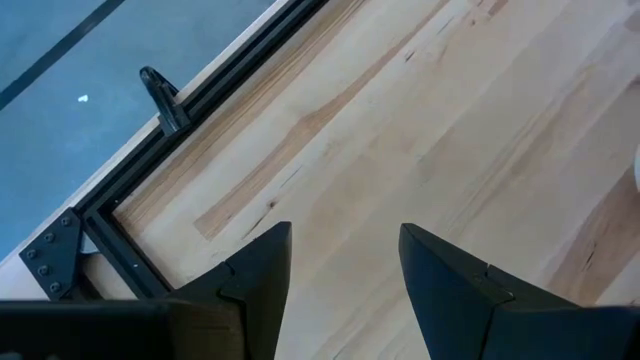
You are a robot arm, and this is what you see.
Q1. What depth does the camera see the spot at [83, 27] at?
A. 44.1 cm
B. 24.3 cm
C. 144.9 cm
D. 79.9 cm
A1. C.

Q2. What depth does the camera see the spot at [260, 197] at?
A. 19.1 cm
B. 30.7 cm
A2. B.

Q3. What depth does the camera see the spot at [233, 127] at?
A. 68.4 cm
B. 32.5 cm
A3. B.

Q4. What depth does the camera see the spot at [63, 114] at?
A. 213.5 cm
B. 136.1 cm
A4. B.

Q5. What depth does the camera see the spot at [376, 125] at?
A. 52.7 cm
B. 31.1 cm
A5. B.

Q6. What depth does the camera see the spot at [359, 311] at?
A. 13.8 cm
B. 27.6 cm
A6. B.

